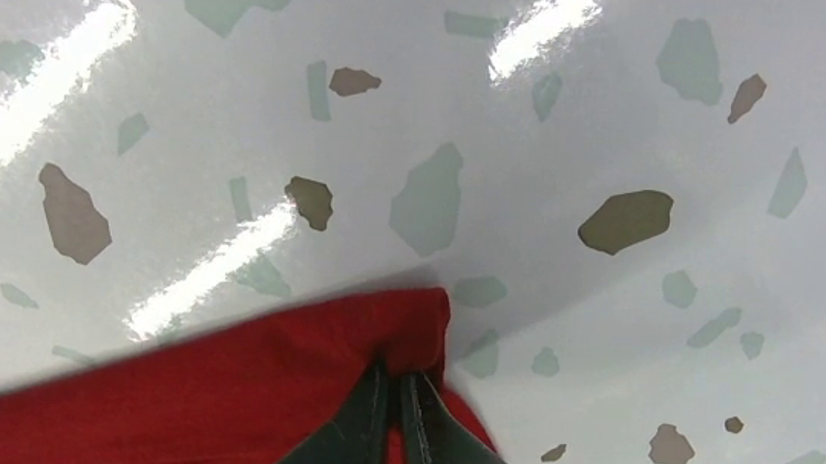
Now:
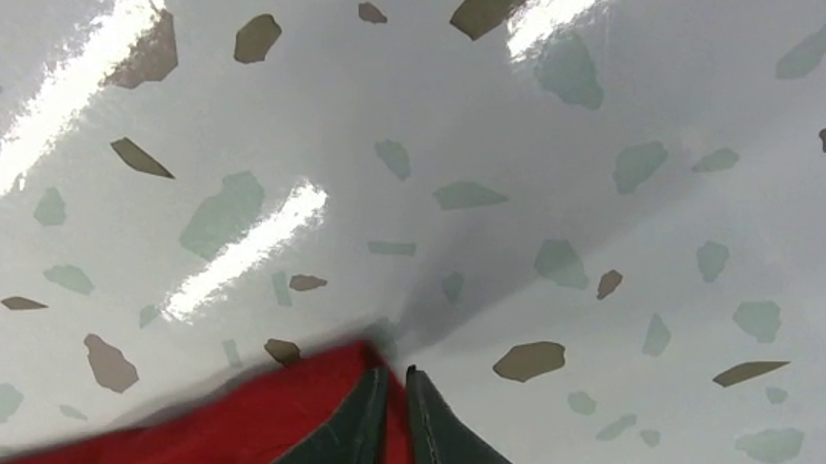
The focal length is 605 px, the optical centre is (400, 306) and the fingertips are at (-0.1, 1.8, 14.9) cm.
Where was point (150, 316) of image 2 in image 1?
[134, 133]
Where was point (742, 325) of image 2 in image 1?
out of view
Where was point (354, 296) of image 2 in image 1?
[416, 107]
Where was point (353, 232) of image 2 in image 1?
out of view
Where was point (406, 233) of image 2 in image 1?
[498, 0]
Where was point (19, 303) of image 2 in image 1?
out of view
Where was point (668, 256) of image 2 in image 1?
out of view
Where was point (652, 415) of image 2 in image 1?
[759, 311]
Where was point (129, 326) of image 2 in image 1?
[103, 152]
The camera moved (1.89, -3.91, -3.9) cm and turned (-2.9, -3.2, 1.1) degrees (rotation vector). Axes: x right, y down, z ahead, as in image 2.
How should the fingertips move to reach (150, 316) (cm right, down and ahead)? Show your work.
Match in image 1: (134, 133)
Lens distortion: small
Without the rotation = (134, 133) rotated by (2.9, 3.2, -1.1) degrees = (166, 109)
Disparity in y = 109 − 316 = -207 px
Pixels from centre = 109 − 306 = -197 px
Depth = (focal length × move down − pixels from centre × move ahead) / disparity = (605 × (-3.91) − (-197) × (-3.9)) / (-207) = (-2365.55 − 768.3) / (-207) = -3133.85 / (-207) = 15.1 cm
Right of the camera = (x − centre x) × depth / focal length = (150 − 400) × 15.1 / 605 = -6.2 cm
Down from the camera = (y − centre y) × depth / focal length = (316 − 306) × 15.1 / 605 = 0.2 cm
From the fingertips = (right, down, depth) − fingertips = (-6.2, 0.2, 15.1) − (-0.1, 1.8, 14.9) = (-6.1, -1.6, 0.2) cm
If I closed now, would that point be between the fingertips? no
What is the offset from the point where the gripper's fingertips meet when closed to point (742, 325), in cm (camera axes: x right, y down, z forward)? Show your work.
Match in image 1: out of view, so can't triangulate
Depth ≈ 15.0 cm
Right of the camera = (x − centre x) × depth / focal length = (742 − 400) × 15.0 / 605 = 8.5 cm
Down from the camera = (y − centre y) × depth / focal length = (325 − 306) × 15.0 / 605 = 0.5 cm
From the fingertips = (right, down, depth) − fingertips = (8.5, 0.5, 15.0) − (-0.1, 1.8, 14.9) = (8.6, -1.3, 0.1) cm
If I closed now, would that point be between the fingertips? no
